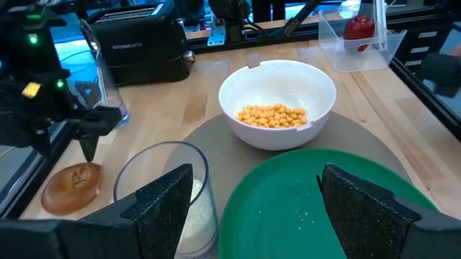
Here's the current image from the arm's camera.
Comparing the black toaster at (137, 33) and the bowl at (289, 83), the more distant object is the black toaster.
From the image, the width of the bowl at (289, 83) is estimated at 17.5 cm.
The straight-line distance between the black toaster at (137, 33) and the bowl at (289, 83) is 35.6 cm.
